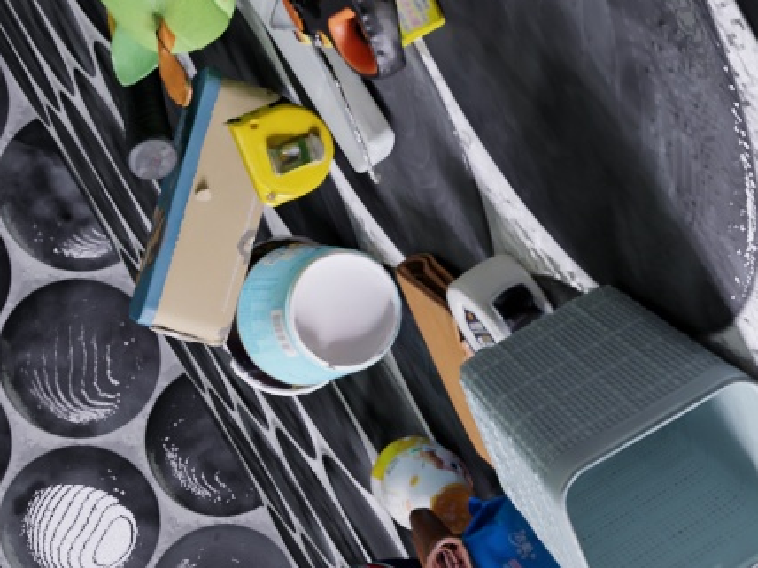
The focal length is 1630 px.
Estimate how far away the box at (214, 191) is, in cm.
104.9
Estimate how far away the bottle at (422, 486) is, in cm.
114.4
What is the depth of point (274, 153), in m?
0.96
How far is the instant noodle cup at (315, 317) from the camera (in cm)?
107.9
